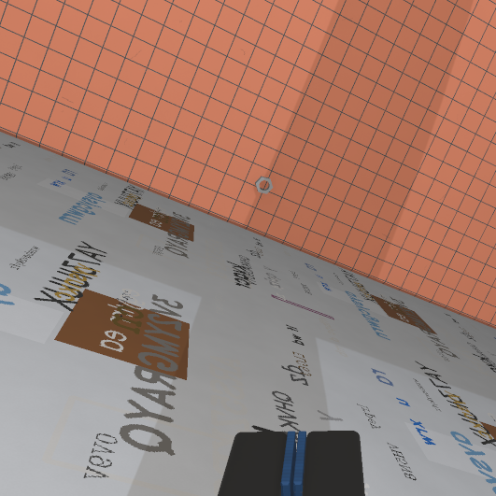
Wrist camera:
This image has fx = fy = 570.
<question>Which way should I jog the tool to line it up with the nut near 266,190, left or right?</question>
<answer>Left!</answer>
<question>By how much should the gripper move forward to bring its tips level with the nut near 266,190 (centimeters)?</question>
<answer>22.5 centimeters in the pointing direction.</answer>
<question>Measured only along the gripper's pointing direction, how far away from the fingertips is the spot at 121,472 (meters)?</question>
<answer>0.087 meters or so.</answer>
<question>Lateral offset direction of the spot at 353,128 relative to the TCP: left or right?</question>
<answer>Right, that's it.</answer>
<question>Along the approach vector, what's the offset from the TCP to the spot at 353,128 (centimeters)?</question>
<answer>That'd be 24.1 centimeters.</answer>
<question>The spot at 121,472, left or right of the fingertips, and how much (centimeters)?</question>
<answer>Best guess: 8.2 centimeters to the left.</answer>
